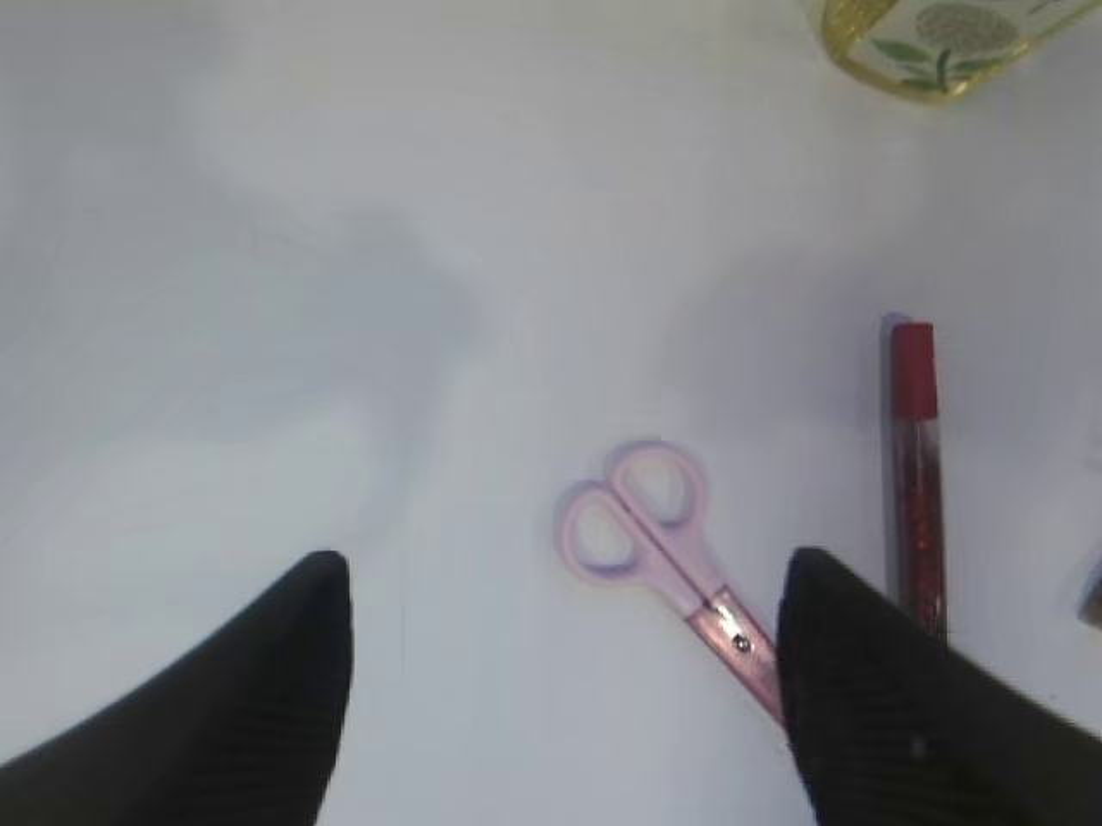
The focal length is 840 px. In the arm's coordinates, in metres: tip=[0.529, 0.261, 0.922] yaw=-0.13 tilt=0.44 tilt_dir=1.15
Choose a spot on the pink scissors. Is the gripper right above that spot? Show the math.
Pink scissors: pixel (665, 551)
Spot straight below the gripper: (495, 507)
Gap right in the image ≈ 0.055 m
Gap up in the image ≈ -0.015 m
Image right, in the arm's axes = (cos(yaw), sin(yaw)) = (cos(-0.13), sin(-0.13)) = (0.992, -0.130)
Image up, in the arm's axes = (-sin(yaw), cos(yaw)) = (0.130, 0.992)
Move = gap right × image right + gap up × image up = 0.055 × (0.992, -0.130) + (-0.015) × (0.130, 0.992) = (0.053, -0.022) m
Goal = tip + move = (0.529, 0.261) + (0.053, -0.022) = (0.582, 0.239) m
Distance to move = √(0.053² + (-0.022)²) = 0.057 m
Lined up (within 0.02 m)? 0.057 ≥ 0.02, so no
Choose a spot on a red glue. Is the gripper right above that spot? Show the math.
Red glue: pixel (913, 482)
Spot straight below the gripper: (495, 507)
Gap right in the image ≈ 0.136 m
Gap up in the image ≈ 0.009 m
Image right, in the arm's axes = (cos(yaw), sin(yaw)) = (cos(-0.13), sin(-0.13)) = (0.992, -0.130)
Image up, in the arm's axes = (-sin(yaw), cos(yaw)) = (0.130, 0.992)
Move = gap right × image right + gap up × image up = 0.136 × (0.992, -0.130) + 0.009 × (0.130, 0.992) = (0.136, -0.009) m
Goal = tip + move = (0.529, 0.261) + (0.136, -0.009) = (0.665, 0.252) m
Distance to move = √(0.136² + (-0.009)²) = 0.136 m
Lined up (within 0.02 m)? 0.136 ≥ 0.02, so no
